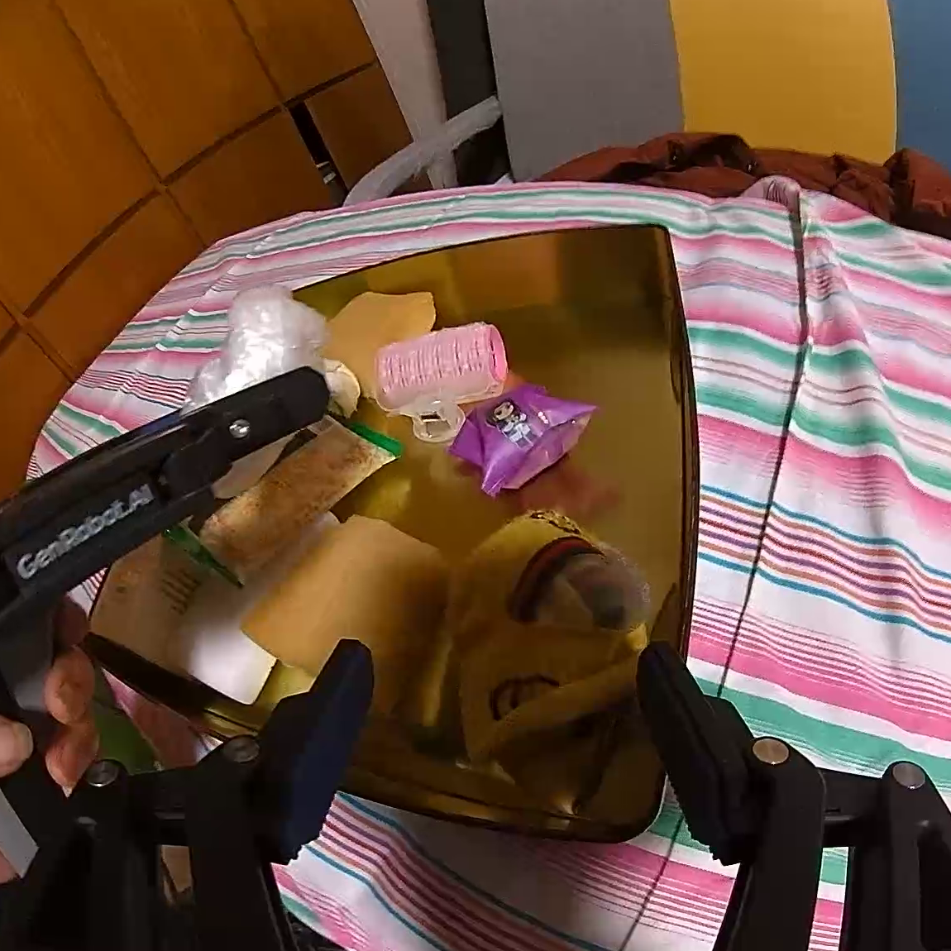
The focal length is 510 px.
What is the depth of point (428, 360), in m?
0.25
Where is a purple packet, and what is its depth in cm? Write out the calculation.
Pixel: (526, 428)
Edges: (496, 398), (552, 464)
Span in pixels = √((552 − 496)² + (464 − 398)²) = 87 px
True span ≈ 3.6 cm
Depth = focal length × true span ÷ span in pixels = 510 × 3.6 ÷ 87 = 21.1 cm
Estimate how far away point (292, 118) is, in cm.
85.8
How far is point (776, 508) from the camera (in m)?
0.18
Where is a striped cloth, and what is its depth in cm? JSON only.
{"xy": [916, 544], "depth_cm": 15.9}
